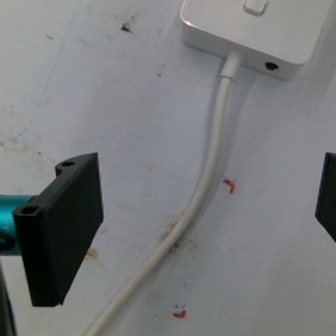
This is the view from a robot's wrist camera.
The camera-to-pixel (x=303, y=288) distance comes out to 7.9 inches.
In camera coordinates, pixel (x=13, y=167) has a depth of 9.0 inches.
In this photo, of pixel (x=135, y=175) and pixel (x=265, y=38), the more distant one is pixel (x=135, y=175).
